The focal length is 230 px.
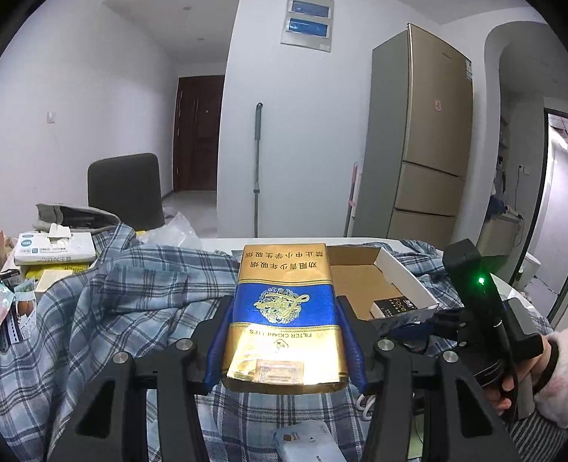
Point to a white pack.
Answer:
(53, 247)

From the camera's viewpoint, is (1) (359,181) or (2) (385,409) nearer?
(2) (385,409)

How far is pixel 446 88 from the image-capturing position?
817 millimetres

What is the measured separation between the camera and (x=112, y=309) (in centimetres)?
20.9

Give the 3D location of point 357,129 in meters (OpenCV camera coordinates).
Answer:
(0.491, -0.683, 1.365)

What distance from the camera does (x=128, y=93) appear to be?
1.794m

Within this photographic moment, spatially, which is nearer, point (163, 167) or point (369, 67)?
point (369, 67)

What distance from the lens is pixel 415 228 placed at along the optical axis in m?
1.115

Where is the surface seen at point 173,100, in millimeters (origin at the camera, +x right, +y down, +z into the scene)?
(-1933, -2312, 3173)

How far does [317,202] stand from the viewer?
151.8 centimetres

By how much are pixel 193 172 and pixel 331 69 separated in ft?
10.655

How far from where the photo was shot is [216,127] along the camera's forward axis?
3552mm

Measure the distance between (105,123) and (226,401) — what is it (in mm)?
2508

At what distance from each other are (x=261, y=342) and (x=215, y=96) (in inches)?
165.61

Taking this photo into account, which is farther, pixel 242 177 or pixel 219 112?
pixel 219 112

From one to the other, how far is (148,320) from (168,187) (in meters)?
3.950

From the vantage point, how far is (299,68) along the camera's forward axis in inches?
46.33

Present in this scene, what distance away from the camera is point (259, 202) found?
146.4 centimetres
